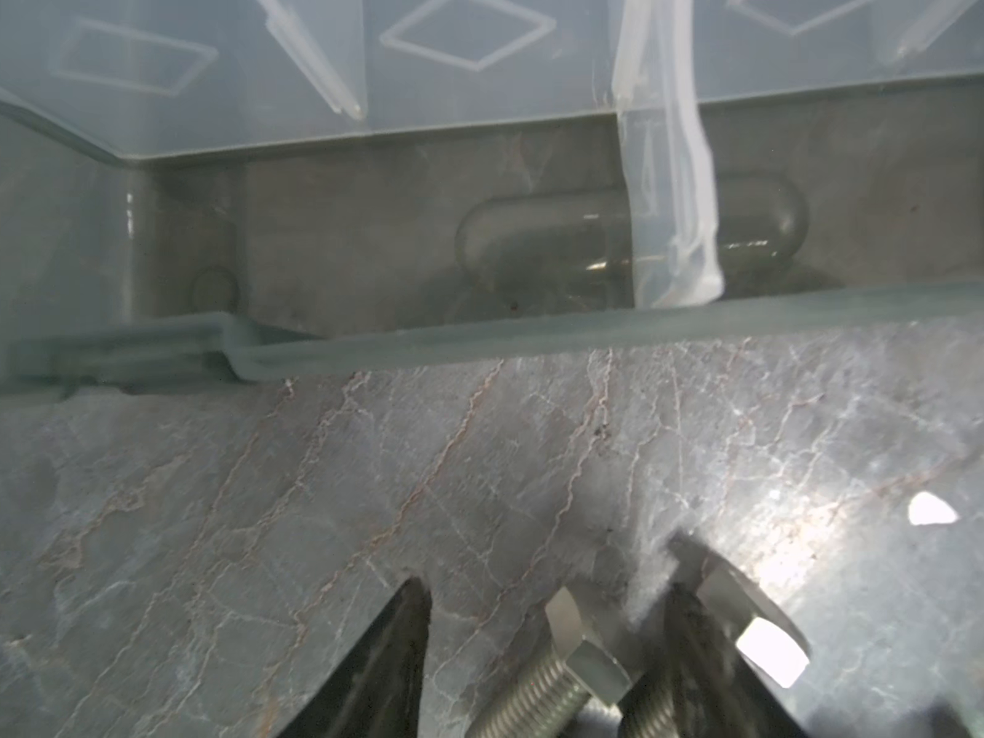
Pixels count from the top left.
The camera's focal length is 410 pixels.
The separation between the fingertips and the shiny silver hex-head bolt at pixel (559, 670) measures fifteen millimetres.
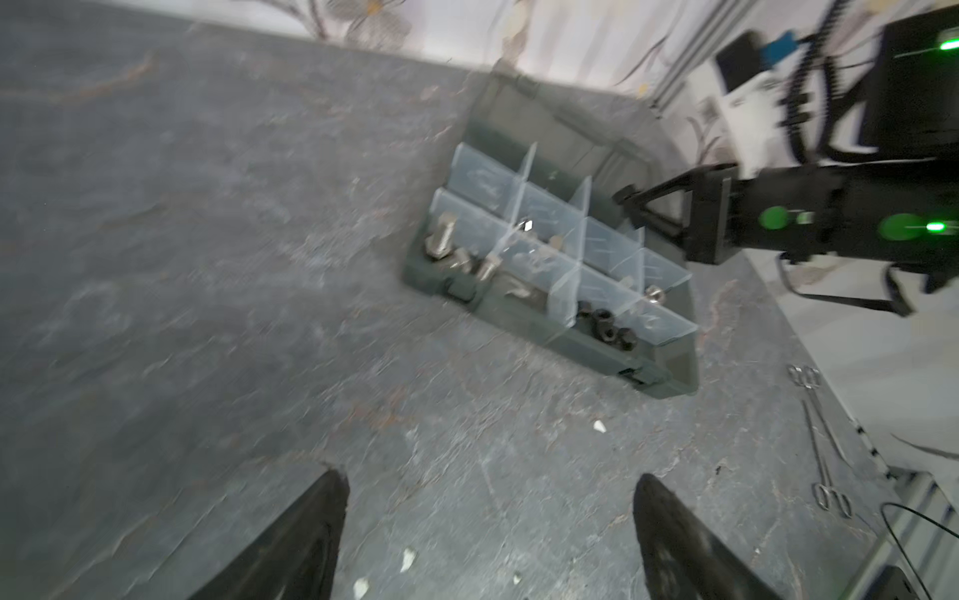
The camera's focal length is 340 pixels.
The separation between the fingertips and the silver screw at pixel (441, 240) measures two hundred thirty-one millimetres.
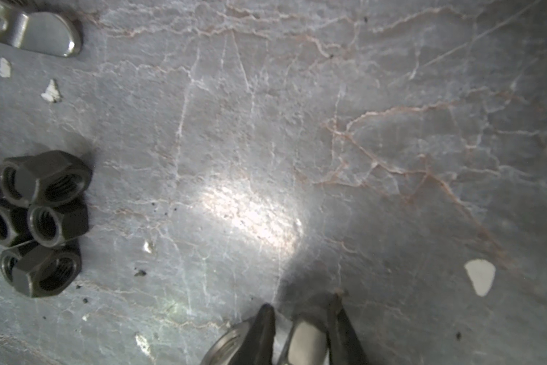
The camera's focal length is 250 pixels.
The separation between the fingertips and the silver nut at pixel (214, 364) measures thirty-four millimetres.
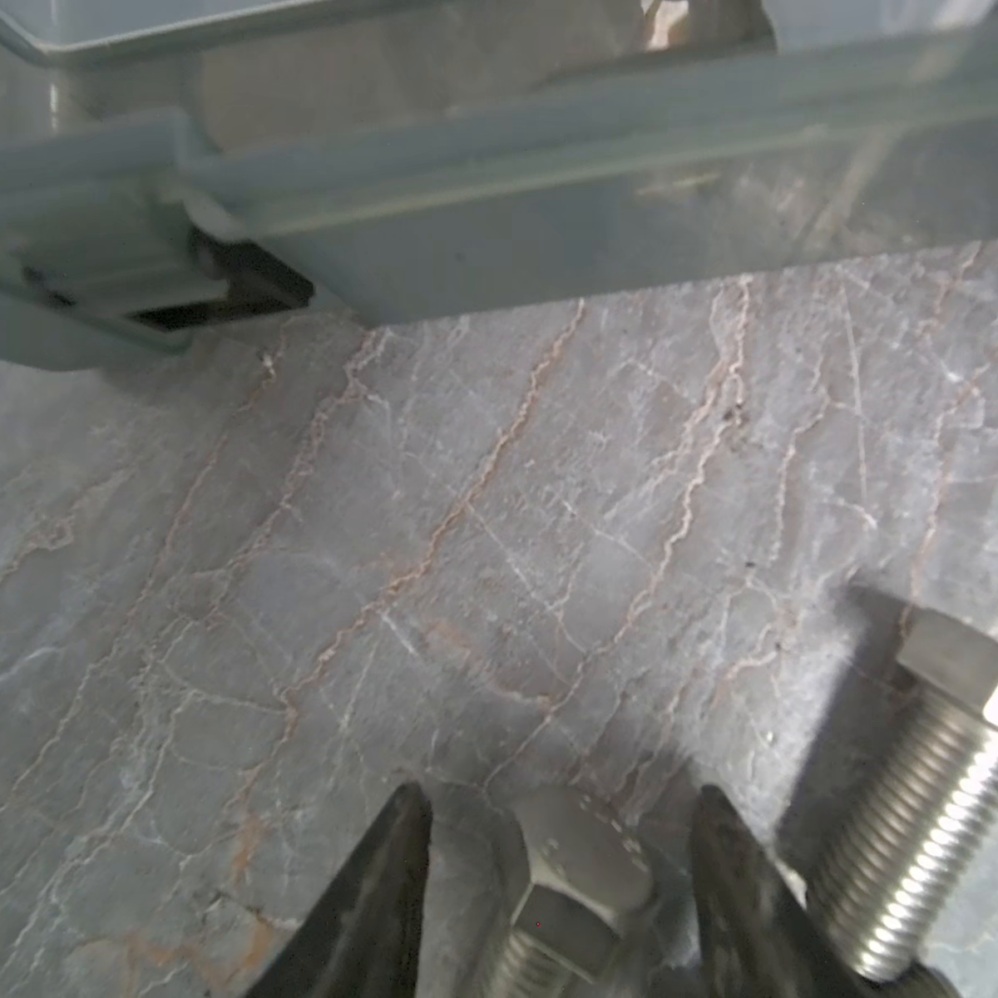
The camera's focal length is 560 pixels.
The separation between the fingertips and the shiny silver hex-head bolt at pixel (891, 867) measures fifty-one millimetres.
